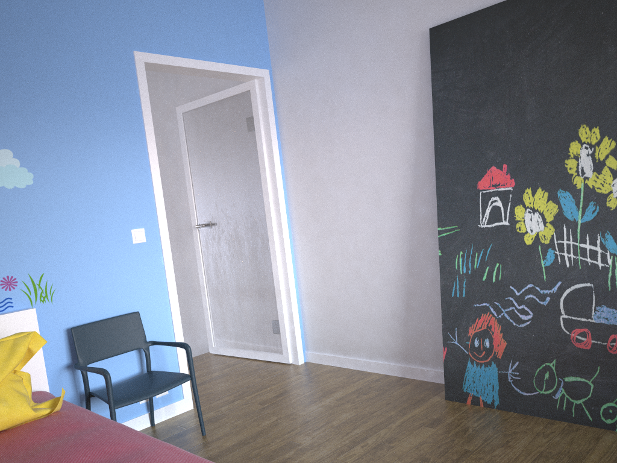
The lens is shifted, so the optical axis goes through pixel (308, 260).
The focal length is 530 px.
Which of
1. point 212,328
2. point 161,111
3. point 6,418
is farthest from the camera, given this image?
point 161,111

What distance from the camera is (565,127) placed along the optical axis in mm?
2424

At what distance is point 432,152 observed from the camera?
3014 millimetres

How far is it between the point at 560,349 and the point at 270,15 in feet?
9.33

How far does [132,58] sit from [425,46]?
5.42 feet

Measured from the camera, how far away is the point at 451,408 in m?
2.81

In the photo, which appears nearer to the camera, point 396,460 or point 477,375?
point 396,460

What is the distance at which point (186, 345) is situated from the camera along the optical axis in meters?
2.78

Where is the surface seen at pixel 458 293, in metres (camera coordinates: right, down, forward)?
(0.80, 0.18, 2.84)

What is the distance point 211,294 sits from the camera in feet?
14.6

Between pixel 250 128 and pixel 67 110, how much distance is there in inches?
54.5

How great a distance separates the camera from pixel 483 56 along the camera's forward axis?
268cm

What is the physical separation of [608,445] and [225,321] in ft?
9.51

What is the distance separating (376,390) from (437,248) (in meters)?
0.92

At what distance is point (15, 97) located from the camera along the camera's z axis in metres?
2.59

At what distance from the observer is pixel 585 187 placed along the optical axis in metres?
2.38

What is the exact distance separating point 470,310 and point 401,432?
2.40ft

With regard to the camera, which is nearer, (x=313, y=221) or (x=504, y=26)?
(x=504, y=26)

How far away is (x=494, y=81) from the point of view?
8.67 ft

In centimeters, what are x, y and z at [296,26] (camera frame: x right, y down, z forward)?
(-8, -157, 357)

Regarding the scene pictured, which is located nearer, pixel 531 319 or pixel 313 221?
pixel 531 319

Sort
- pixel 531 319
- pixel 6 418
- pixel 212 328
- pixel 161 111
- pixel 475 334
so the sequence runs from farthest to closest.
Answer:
pixel 161 111
pixel 212 328
pixel 475 334
pixel 531 319
pixel 6 418

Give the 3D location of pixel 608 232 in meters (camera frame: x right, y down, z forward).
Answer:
(1.31, -0.12, 2.33)
